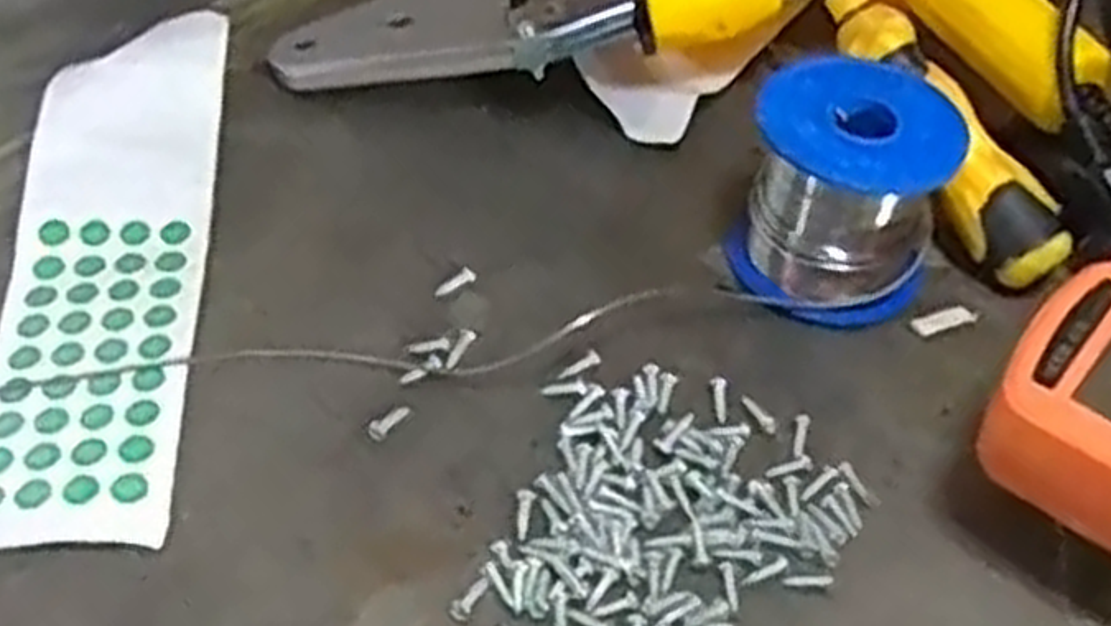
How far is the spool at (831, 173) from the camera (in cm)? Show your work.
Edge pixels: (881, 61), (824, 325)
Real size ≈ 8.7 cm
Size in the image = √((881 - 824)² + (325 - 61)²) = 270 px
Focal length ≈ 1290 px
Distance = focal length · real size / size in the image = 1290 · 8.7 / 270 = 41.6 cm
